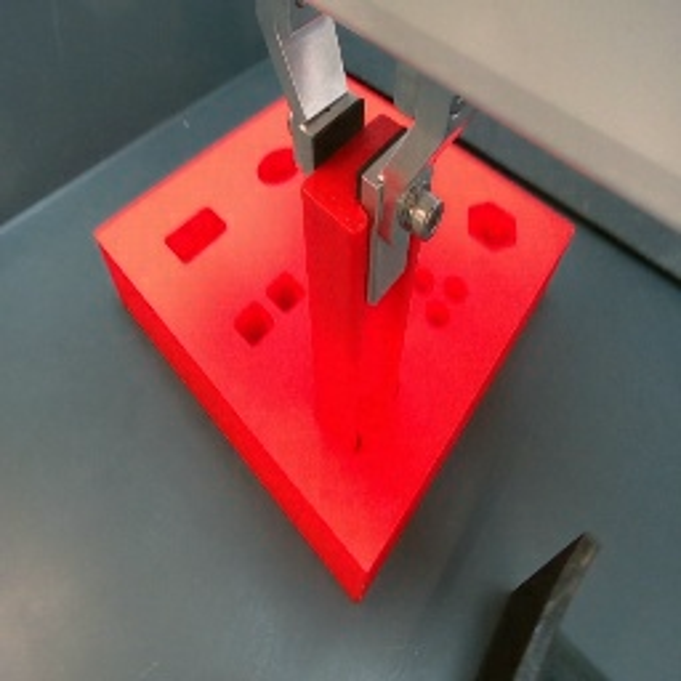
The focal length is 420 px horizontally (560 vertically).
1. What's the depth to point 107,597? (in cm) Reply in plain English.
Point 107,597 sits 20.9 centimeters from the camera.
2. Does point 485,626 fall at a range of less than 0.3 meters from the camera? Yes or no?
Yes
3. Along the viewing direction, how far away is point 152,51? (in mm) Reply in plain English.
The distance between the lens and point 152,51 is 377 millimeters.
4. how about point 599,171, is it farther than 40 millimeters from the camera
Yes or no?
Yes
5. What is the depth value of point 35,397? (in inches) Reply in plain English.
Point 35,397 has a depth from the camera of 10.3 inches.
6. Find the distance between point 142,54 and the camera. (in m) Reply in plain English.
Looking through the camera, point 142,54 is about 0.372 meters away.
